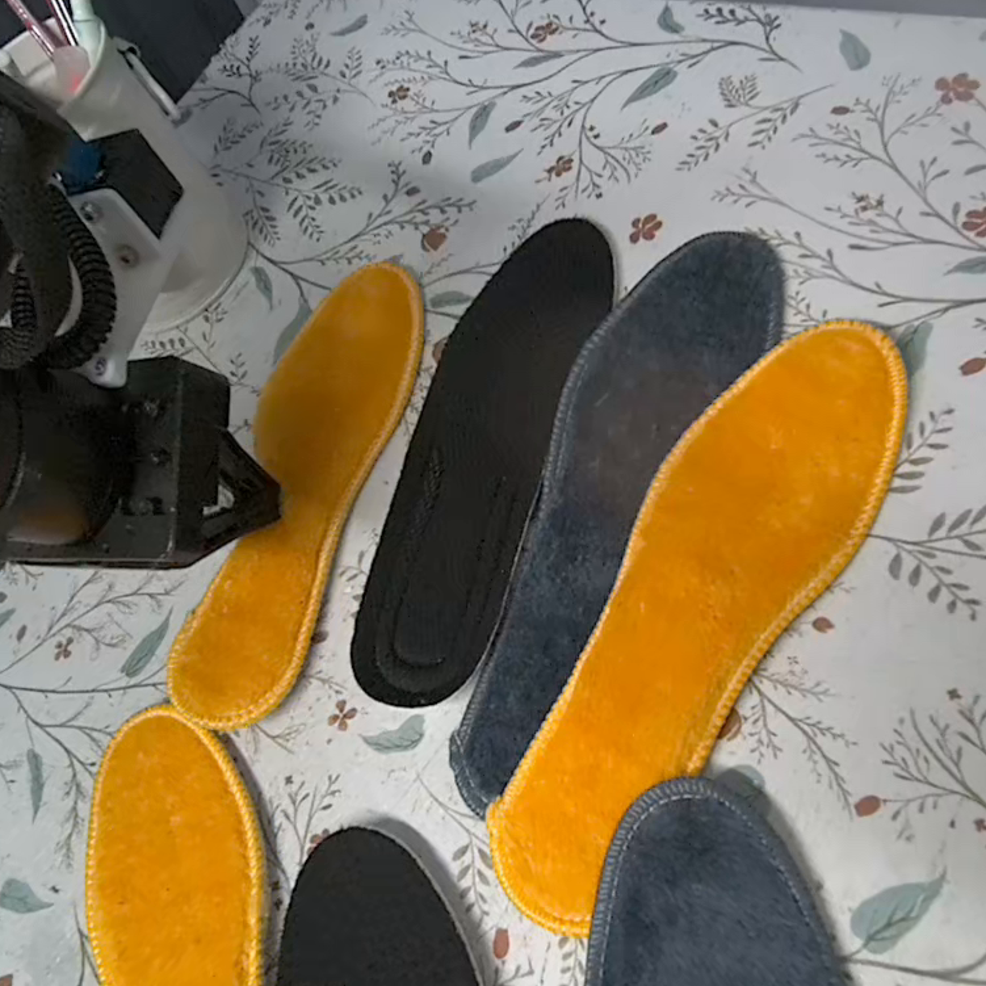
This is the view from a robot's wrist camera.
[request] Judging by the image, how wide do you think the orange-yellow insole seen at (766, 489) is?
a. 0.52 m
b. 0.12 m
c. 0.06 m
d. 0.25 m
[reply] c
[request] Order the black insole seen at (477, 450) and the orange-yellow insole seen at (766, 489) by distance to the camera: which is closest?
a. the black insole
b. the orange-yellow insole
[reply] b
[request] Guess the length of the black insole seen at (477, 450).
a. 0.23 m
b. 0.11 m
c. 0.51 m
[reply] a
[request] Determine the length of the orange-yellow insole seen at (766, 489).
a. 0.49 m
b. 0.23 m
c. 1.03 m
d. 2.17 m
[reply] b
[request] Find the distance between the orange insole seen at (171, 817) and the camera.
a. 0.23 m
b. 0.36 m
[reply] b
